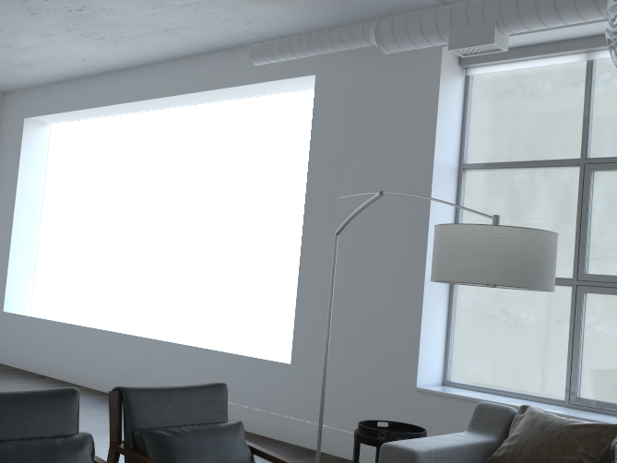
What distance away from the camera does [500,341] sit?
1624 cm

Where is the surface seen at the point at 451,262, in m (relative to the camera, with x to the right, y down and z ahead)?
(0.49, 0.11, 2.83)

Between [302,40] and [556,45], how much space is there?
168 cm

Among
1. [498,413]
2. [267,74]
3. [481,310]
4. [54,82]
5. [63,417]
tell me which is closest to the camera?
[63,417]

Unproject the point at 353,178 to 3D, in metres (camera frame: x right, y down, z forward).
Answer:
(0.33, -0.39, 6.10)

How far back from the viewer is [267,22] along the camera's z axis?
251 inches

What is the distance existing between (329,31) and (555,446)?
3.07 metres

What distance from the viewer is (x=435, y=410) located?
5.43 m

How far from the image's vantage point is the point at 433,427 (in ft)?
17.8

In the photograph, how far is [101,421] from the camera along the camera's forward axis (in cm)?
640

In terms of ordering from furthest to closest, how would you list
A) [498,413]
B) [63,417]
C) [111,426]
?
[498,413]
[111,426]
[63,417]

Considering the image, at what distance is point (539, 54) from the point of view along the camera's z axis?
5454mm

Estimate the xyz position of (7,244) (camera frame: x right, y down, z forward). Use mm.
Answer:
(-3532, 157, 9479)

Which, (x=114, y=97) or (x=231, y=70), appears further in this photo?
(x=114, y=97)

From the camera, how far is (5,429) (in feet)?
10.1

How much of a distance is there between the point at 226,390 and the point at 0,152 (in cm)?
696

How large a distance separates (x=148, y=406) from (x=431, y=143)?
9.60ft

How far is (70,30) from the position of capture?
703 centimetres

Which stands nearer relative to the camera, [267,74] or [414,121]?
[414,121]

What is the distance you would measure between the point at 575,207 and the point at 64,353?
1246 centimetres

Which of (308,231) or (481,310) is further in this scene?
(481,310)

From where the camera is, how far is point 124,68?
8.22m

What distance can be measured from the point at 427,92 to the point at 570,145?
12.9m
